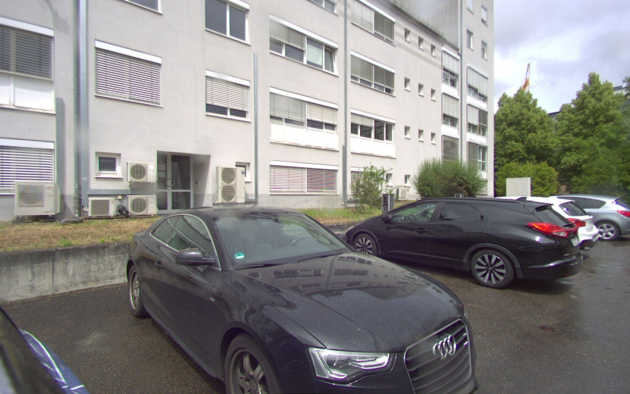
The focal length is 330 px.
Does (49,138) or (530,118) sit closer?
(49,138)

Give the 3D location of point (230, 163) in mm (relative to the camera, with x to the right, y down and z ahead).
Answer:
(-3104, -1239, 12691)

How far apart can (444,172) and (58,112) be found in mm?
15034

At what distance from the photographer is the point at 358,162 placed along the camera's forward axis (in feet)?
58.6

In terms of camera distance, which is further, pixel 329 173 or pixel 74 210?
pixel 329 173

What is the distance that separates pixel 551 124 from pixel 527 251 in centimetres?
4185

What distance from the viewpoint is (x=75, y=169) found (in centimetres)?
933

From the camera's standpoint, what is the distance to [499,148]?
37.4 meters

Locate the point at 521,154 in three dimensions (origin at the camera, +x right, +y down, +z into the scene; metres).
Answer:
(23.05, -4.42, 35.67)

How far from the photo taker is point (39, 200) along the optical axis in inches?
337

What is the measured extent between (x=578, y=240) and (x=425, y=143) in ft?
60.8

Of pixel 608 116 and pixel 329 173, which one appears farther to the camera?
pixel 608 116

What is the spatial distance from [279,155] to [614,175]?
69.7ft

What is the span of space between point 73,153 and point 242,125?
570 cm

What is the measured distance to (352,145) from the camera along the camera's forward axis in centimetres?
1780

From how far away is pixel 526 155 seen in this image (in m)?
35.7

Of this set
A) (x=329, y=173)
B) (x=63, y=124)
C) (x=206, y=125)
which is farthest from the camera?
(x=329, y=173)

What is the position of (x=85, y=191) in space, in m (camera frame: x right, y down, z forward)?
(-6.53, -0.11, 9.52)

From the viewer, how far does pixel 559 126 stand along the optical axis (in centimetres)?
4165

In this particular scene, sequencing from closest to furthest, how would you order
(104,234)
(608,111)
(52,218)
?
(104,234) → (52,218) → (608,111)

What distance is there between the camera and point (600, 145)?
2200cm

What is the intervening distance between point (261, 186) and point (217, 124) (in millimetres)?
2951

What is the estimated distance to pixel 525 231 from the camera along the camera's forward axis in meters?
5.02
